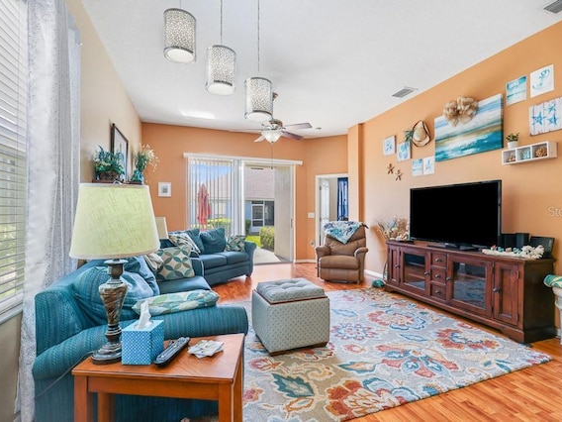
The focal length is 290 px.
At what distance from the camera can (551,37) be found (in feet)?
9.04

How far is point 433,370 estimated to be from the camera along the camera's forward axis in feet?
7.14

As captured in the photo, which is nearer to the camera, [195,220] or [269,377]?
[269,377]

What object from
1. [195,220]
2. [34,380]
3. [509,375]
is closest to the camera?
[34,380]

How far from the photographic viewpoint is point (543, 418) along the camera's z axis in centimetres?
166

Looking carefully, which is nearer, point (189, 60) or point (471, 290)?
point (189, 60)

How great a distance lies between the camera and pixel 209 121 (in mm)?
5841

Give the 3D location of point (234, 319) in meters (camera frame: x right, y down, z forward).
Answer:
(-0.27, 0.63, 1.71)

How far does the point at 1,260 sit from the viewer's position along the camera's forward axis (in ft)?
5.00

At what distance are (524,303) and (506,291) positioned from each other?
173mm

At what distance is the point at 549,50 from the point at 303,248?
5.39 m

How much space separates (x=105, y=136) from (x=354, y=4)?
2.92 m

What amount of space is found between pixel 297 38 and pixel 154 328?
9.57 ft

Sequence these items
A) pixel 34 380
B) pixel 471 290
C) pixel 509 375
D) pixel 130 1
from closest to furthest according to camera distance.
pixel 34 380 → pixel 509 375 → pixel 130 1 → pixel 471 290

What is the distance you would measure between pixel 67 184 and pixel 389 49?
3.28m

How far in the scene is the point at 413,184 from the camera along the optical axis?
4.53m

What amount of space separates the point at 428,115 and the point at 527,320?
2.91m

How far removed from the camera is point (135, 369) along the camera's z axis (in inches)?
46.4

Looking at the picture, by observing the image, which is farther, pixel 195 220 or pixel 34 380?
pixel 195 220

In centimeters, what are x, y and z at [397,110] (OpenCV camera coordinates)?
(198, -171, 488)

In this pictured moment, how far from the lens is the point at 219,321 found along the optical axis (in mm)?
1673

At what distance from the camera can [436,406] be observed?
179 centimetres

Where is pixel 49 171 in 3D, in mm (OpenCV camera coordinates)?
(-1261, -215, 1635)
